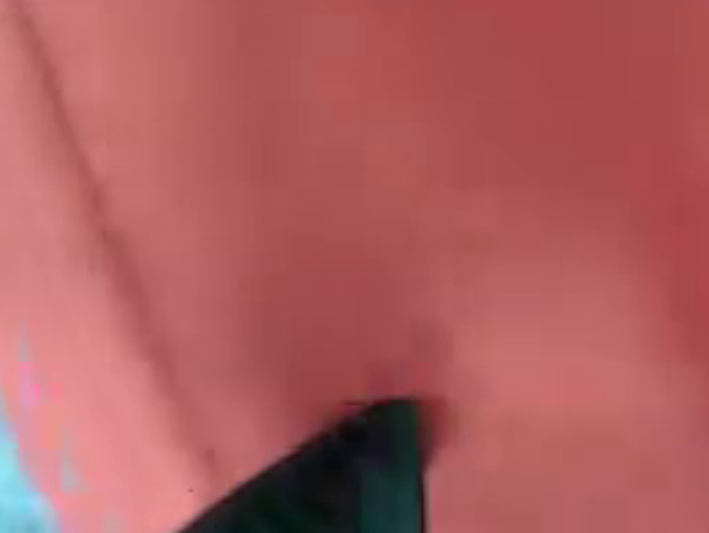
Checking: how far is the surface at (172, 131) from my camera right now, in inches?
It's roughly 5.0 in from the lens.
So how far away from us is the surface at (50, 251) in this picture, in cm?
Looks like 13.3 cm.
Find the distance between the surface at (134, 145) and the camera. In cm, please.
Around 12.7 cm.
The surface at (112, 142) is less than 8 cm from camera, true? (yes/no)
No
